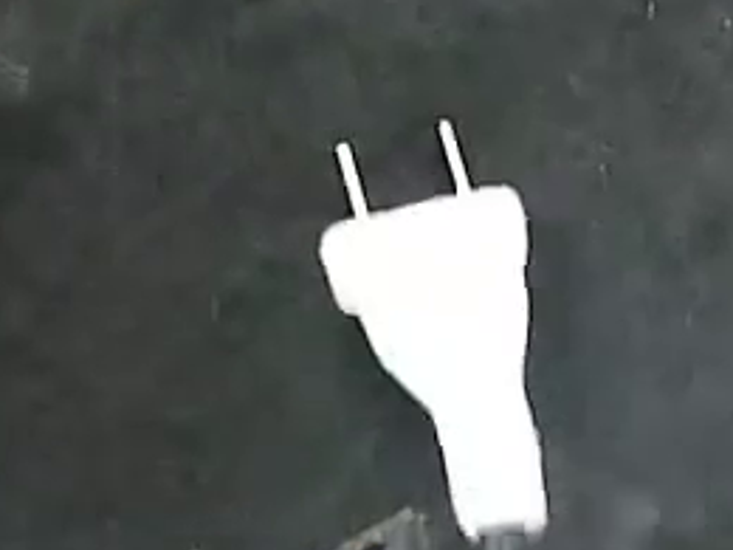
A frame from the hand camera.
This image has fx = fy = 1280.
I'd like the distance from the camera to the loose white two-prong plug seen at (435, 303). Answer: The depth is 139 millimetres.
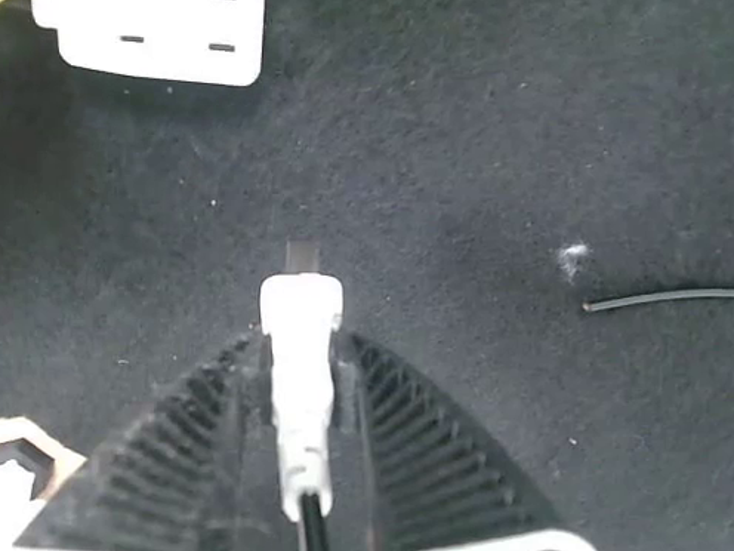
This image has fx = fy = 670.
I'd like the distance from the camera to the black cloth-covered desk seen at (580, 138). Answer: The depth is 201 millimetres.
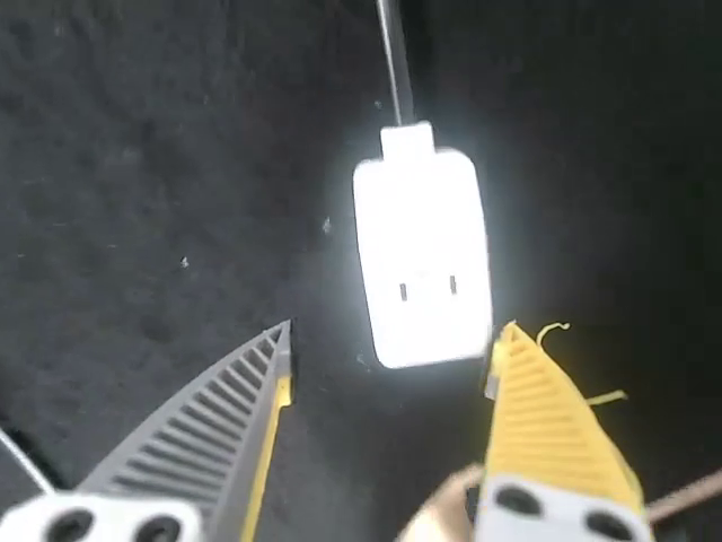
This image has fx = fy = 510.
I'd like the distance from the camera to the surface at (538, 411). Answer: The depth is 96 millimetres.
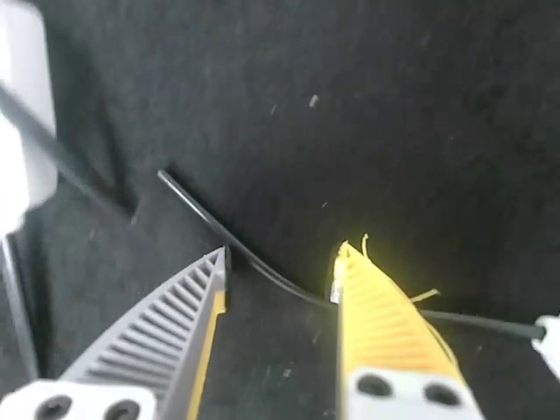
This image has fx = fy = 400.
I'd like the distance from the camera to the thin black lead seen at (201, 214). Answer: The depth is 111 millimetres.
